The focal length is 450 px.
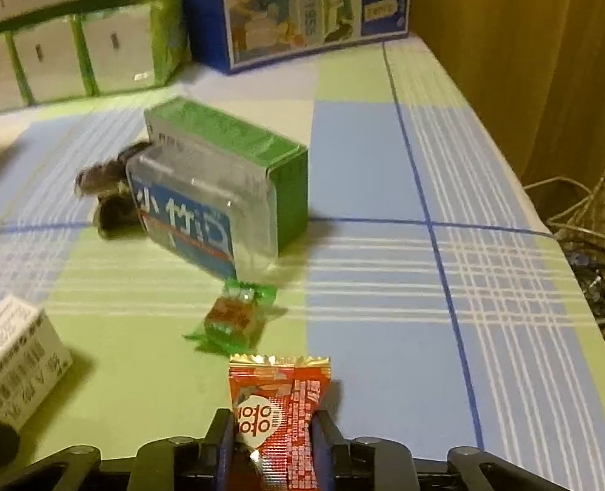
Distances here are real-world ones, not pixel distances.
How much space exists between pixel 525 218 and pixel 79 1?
1.465ft

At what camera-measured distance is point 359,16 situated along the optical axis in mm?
511

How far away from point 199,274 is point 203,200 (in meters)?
0.052

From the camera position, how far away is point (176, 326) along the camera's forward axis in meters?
0.218

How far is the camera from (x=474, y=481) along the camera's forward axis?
0.072 m

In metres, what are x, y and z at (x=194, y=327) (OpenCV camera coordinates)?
(-0.054, 0.040, 0.218)

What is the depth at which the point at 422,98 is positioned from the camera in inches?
16.54

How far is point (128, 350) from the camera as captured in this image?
0.675 feet

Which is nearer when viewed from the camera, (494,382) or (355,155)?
(494,382)

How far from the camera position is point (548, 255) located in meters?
0.261

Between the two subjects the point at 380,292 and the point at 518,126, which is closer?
the point at 380,292

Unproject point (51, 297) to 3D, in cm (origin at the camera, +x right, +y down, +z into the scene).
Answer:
(-14.4, 2.6, 23.2)

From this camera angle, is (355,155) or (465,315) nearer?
(465,315)

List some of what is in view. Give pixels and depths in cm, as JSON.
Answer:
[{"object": "red snack packet", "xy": [279, 433], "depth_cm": 13.4}, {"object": "green wrapped candy", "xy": [237, 318], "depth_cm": 20.4}]

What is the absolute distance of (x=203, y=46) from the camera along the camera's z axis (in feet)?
1.527

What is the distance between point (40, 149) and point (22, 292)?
7.44 inches

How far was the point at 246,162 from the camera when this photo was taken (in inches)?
8.82

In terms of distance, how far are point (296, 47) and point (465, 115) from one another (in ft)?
0.682
